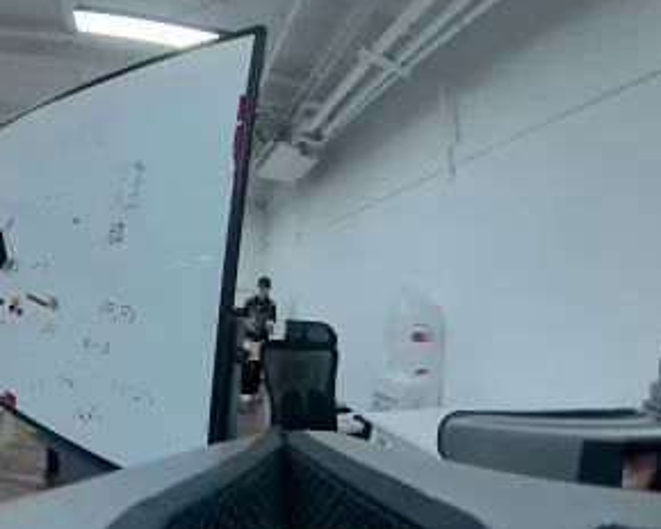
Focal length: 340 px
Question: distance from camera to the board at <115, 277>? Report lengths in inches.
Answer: 22.4 inches

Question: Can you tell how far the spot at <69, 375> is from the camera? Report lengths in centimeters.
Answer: 56.5 centimeters

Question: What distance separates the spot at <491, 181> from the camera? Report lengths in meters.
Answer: 1.930 meters

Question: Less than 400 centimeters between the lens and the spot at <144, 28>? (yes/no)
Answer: yes

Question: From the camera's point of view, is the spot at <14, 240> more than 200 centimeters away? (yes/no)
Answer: no

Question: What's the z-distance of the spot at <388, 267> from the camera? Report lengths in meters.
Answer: 2.721 meters

